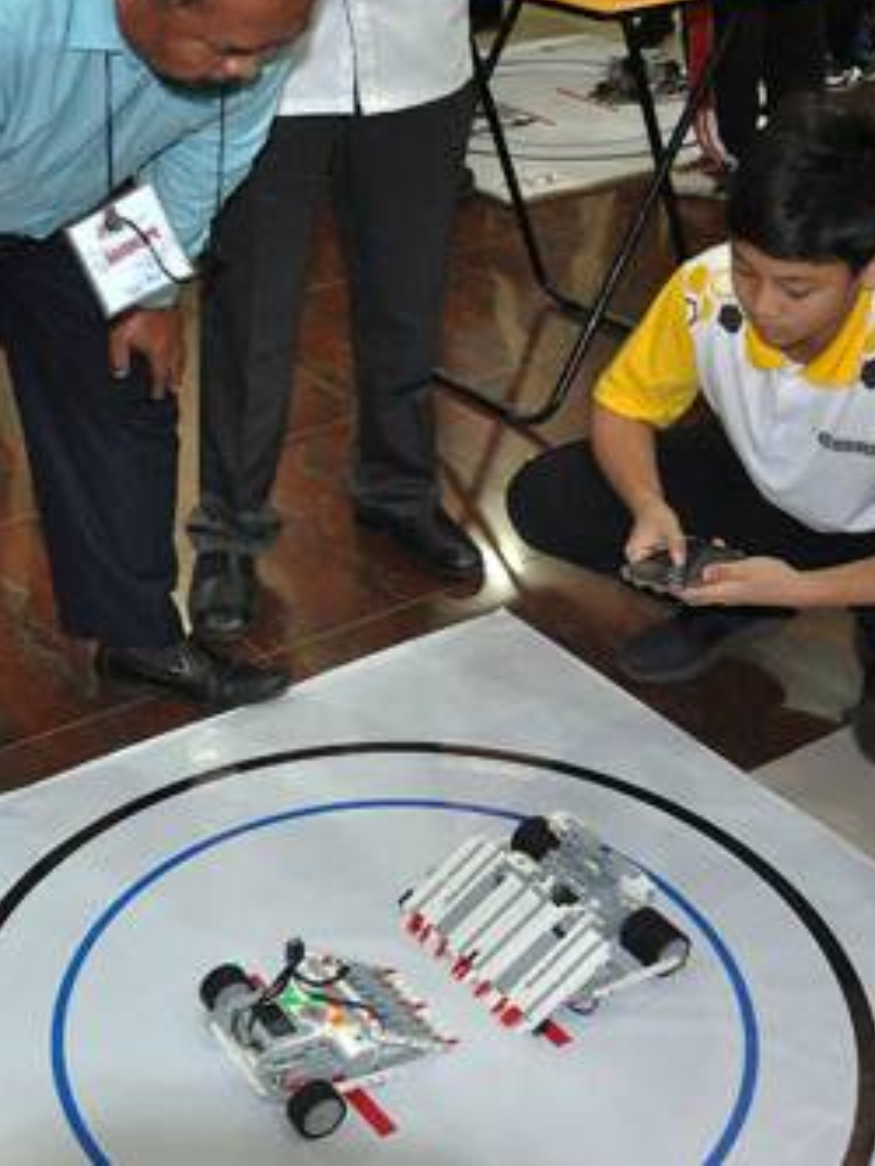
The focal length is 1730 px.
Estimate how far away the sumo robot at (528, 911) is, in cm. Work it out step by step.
Opposite edges: (464, 841), (599, 1005)
Physical size: about 23.4 cm
Apparent size = sqrt((599 - 464)^2 + (1005 - 841)^2) = 212 px
Depth = focal length * physical size / apparent size = 1730 * 23.4 / 212 = 191.0 cm
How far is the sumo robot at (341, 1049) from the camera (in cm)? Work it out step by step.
Opposite edges: (237, 963), (384, 1135)
Physical size: about 23.3 cm
Apparent size = sqrt((384 - 237)^2 + (1135 - 963)^2) = 226 px
Depth = focal length * physical size / apparent size = 1730 * 23.3 / 226 = 178.4 cm
